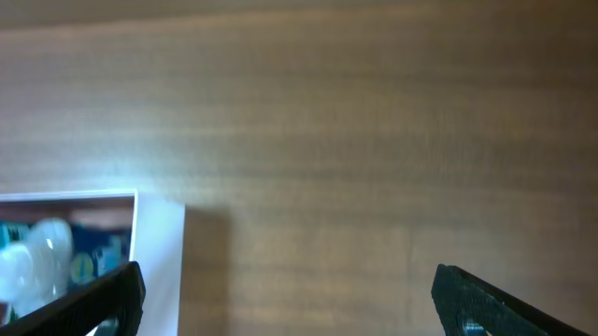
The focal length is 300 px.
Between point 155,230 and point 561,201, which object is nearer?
point 155,230

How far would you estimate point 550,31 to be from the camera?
0.359 m

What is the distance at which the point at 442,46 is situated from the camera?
1.210 ft

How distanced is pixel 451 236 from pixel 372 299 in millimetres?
105

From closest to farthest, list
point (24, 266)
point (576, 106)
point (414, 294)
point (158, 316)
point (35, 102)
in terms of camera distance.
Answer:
point (24, 266), point (158, 316), point (414, 294), point (576, 106), point (35, 102)

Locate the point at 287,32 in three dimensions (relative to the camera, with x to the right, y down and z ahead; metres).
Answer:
(-0.012, -0.177, 0.396)

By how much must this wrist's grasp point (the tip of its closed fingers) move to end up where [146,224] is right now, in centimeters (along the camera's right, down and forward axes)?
(-13.4, 1.7, 17.6)

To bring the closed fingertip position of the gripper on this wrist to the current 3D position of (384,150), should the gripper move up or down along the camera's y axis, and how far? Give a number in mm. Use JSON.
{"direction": "up", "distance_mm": 53}

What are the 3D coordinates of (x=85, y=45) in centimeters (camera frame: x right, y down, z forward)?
(-29.9, -17.3, 42.6)

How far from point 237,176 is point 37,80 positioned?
1.077 feet

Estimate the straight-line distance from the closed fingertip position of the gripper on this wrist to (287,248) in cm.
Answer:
23.8

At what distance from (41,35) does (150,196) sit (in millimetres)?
362

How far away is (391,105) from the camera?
0.356 m

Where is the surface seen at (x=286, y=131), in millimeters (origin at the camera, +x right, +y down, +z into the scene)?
(-12, -43, 361)

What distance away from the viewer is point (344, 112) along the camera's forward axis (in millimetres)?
360

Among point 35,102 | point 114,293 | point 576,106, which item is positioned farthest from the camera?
point 35,102

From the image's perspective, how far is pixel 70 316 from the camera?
6.3 centimetres

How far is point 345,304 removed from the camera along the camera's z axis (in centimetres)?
30.7

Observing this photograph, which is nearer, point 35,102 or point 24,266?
point 24,266

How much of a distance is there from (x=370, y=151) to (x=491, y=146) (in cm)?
13.1

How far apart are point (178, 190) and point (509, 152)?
37.5 centimetres

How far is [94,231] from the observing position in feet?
0.922

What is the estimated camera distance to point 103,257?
0.281m

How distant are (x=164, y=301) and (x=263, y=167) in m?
0.169

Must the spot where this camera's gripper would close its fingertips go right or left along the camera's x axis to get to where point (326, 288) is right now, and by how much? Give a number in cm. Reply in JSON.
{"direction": "right", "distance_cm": 3.2}

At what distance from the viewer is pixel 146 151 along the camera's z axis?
37.4 cm
